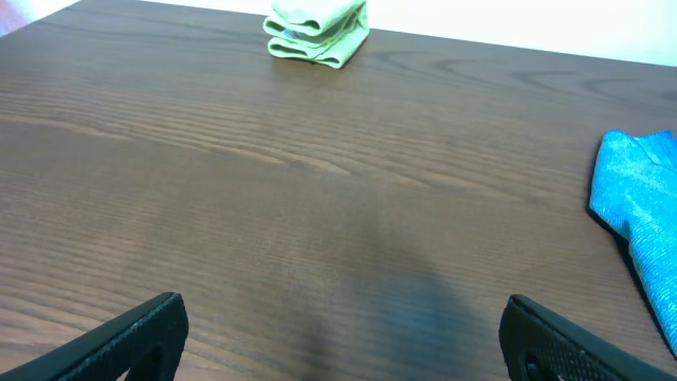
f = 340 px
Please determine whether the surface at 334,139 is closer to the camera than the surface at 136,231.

no

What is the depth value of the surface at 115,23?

around 52.5 centimetres

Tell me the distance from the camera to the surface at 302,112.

around 38.4 centimetres

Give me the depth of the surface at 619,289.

around 25.2 centimetres

